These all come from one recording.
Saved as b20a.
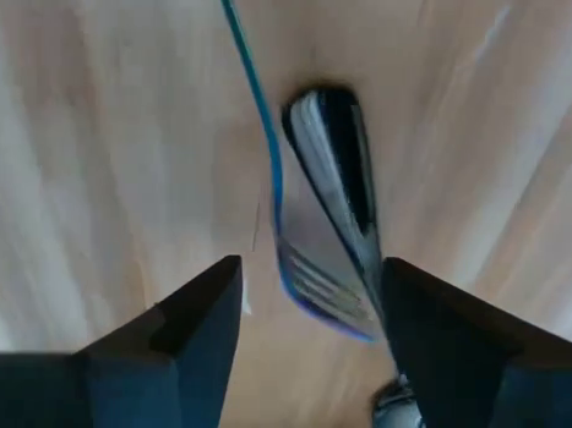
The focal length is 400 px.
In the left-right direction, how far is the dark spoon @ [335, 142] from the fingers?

0.4 cm to the right.

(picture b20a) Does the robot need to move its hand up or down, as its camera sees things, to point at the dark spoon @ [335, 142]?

Up.

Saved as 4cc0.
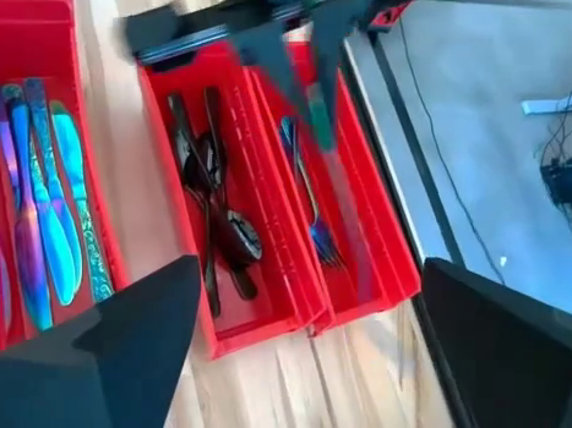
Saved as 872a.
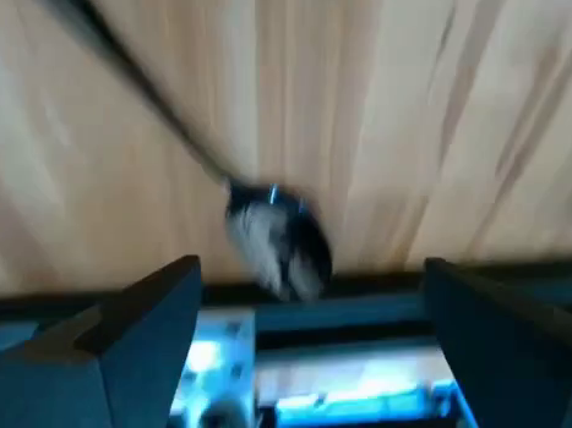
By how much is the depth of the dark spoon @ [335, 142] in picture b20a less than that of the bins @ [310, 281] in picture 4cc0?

25.3 cm.

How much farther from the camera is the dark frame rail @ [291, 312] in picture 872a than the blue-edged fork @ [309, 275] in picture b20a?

9.2 cm.

